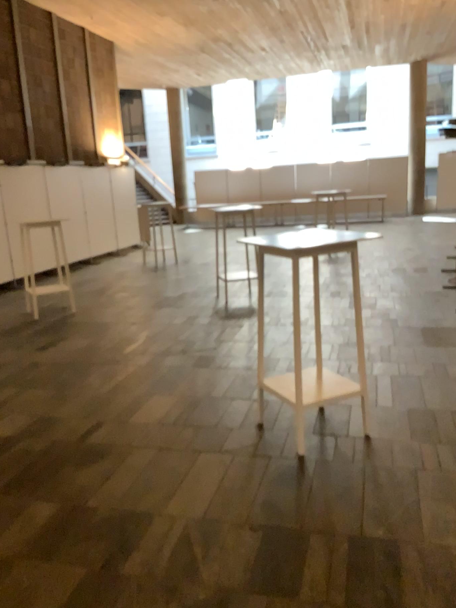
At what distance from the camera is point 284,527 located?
240cm

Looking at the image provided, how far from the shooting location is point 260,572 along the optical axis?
2.11 m

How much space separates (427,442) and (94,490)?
1.87 metres

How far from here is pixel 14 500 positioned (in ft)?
9.02

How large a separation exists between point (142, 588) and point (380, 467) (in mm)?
1404

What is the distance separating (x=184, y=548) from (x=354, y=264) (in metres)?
1.68

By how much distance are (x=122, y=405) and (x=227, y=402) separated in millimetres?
757

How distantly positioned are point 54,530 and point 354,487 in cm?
145

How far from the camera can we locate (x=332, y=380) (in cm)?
346

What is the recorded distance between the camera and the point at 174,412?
3676 millimetres

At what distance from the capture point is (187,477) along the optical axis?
112 inches

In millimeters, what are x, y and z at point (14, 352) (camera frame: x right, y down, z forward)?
(-1932, 437, 4890)

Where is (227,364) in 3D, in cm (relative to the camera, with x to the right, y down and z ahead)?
(-1, 50, 444)

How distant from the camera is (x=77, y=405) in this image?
12.9 ft

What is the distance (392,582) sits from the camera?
2045 millimetres

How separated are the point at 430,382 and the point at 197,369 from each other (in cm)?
179

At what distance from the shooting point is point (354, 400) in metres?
3.21

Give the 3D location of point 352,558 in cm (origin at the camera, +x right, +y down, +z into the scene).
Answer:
(50, 102, 218)
